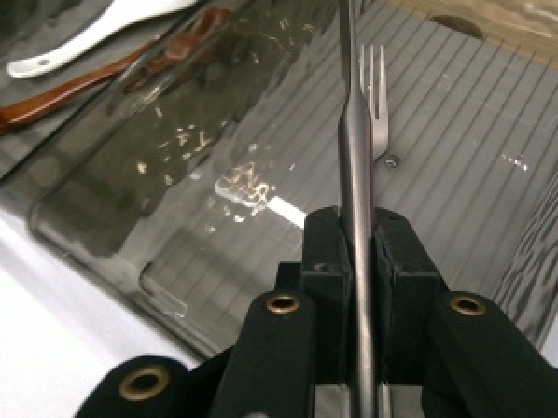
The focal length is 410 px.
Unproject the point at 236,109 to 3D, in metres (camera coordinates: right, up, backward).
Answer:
(-0.023, 0.056, -0.229)

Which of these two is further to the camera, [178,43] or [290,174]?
[290,174]

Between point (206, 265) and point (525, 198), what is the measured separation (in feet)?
0.539

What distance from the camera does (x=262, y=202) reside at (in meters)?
0.218

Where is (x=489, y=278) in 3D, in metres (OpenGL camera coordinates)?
(0.098, -0.033, -0.180)

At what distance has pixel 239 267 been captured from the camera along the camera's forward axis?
205 mm

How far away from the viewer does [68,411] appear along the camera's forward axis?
187mm

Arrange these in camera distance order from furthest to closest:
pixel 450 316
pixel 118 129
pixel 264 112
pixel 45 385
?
pixel 264 112
pixel 45 385
pixel 118 129
pixel 450 316

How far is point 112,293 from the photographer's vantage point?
20.5 cm

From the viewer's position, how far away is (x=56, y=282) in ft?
0.705

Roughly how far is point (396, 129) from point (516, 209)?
0.076 meters

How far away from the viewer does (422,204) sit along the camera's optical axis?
0.202 meters

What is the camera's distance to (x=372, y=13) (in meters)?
0.268

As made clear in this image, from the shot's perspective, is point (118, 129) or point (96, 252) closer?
point (118, 129)

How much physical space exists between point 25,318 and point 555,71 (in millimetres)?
318

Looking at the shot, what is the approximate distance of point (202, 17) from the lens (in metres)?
0.179

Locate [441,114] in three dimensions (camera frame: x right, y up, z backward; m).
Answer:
(0.093, 0.054, -0.224)

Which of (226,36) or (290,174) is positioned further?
(290,174)

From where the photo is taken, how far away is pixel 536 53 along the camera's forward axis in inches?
9.13

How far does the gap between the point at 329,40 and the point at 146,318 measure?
0.644 ft

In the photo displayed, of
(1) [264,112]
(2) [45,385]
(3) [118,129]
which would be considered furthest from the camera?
(1) [264,112]

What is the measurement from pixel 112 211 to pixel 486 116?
20.2cm

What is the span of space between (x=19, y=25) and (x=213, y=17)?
18.3 centimetres
